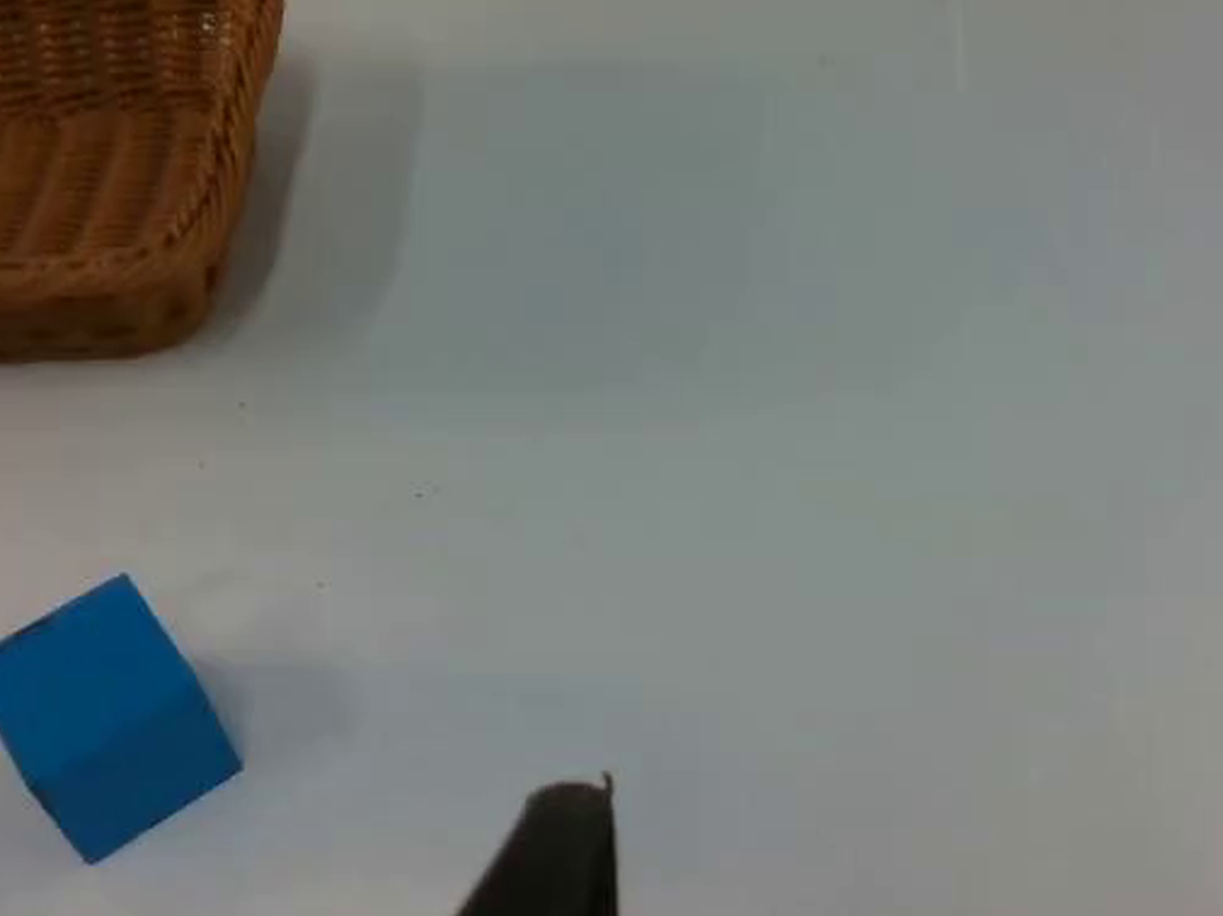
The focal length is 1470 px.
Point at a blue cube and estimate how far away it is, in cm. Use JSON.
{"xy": [107, 725], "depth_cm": 39.6}
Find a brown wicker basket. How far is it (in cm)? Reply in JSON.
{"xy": [81, 90], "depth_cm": 63.2}
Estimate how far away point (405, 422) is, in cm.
52.7
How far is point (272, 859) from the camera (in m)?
0.422
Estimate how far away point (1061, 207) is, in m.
0.585
